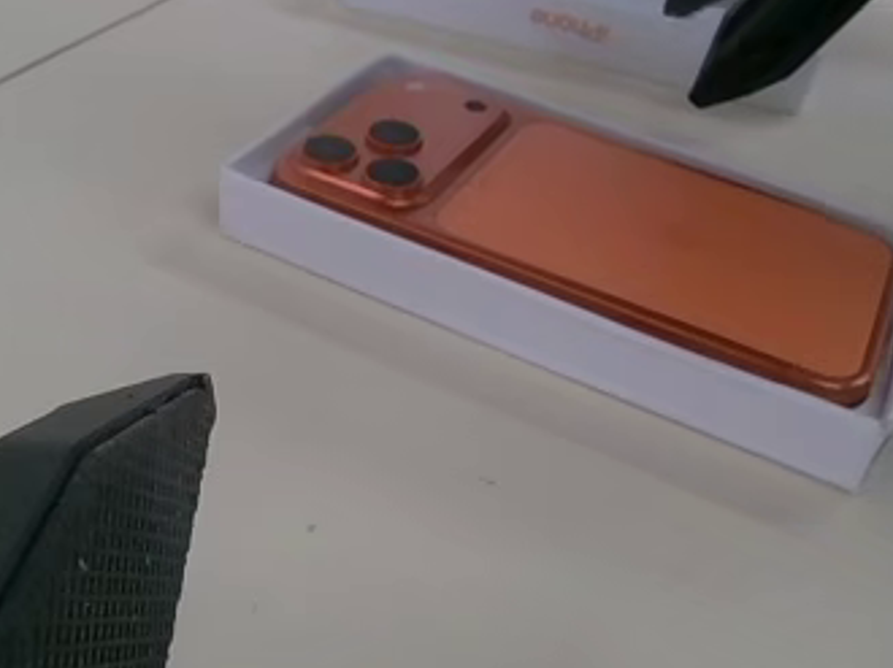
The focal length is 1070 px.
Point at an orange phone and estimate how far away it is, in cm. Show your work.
Position in the image: (745, 277)
Edge pixels: (326, 121), (890, 330)
Size in the image = sqrt((890 - 326)**2 + (330 - 121)**2) = 601 px
True size ~ 15.3 cm
Distance from the camera = focal length * true size / size in the image = 1070 * 15.3 / 601 = 27.2 cm
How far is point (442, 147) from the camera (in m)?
0.285
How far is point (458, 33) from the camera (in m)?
0.397
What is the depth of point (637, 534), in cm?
21.8
